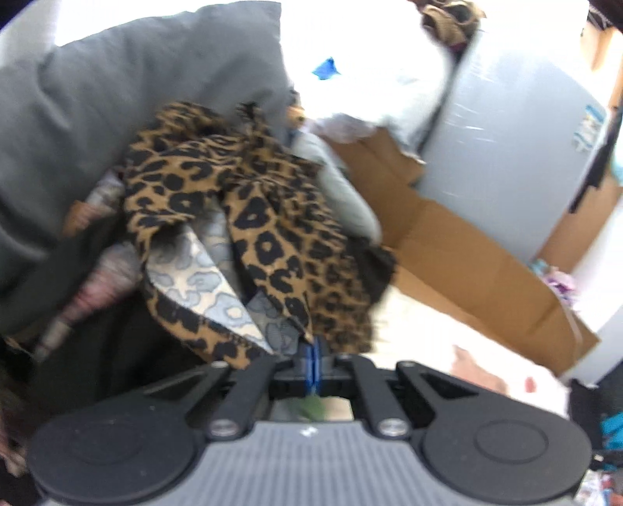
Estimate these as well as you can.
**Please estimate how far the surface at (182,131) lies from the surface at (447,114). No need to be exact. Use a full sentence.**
The Euclidean distance from the surface at (182,131) to the surface at (447,114) measures 0.68 metres.

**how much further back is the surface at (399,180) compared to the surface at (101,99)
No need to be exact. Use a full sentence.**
The distance from the camera to the surface at (399,180) minus the distance to the surface at (101,99) comes out to 0.54 metres.

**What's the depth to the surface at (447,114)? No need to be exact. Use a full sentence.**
Measured from the camera, the surface at (447,114) is 0.62 metres away.

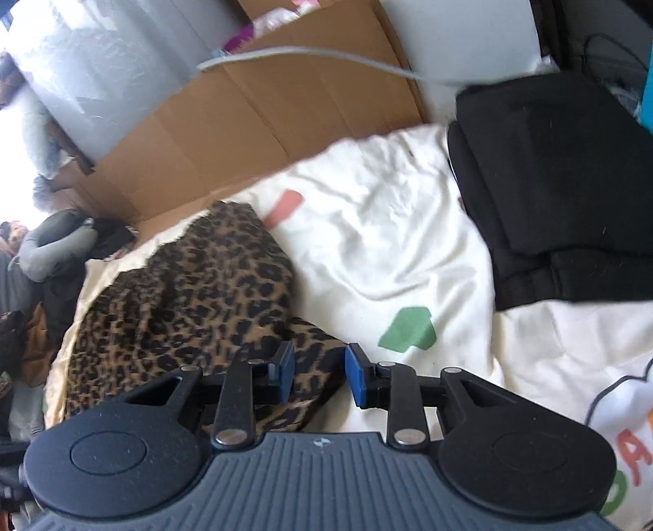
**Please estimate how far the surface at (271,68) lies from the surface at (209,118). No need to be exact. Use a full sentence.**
The Euclidean distance from the surface at (271,68) to the surface at (209,118) measures 0.16 metres.

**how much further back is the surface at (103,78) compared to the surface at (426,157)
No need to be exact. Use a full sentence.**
The distance from the camera to the surface at (103,78) minus the distance to the surface at (426,157) comes out to 0.09 metres.

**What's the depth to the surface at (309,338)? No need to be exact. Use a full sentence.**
Measured from the camera, the surface at (309,338) is 0.23 metres away.

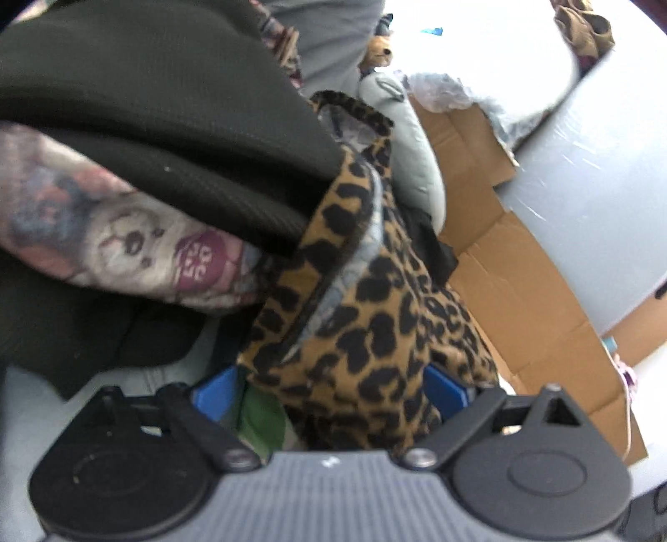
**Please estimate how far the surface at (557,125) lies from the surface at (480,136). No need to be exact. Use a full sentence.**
The Euclidean distance from the surface at (557,125) to the surface at (480,136) measures 0.22 metres.

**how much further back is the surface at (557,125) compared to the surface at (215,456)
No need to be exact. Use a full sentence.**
The distance from the camera to the surface at (557,125) minus the distance to the surface at (215,456) comes out to 0.43 metres.

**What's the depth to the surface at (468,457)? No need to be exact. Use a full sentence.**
Measured from the camera, the surface at (468,457) is 0.06 metres away.

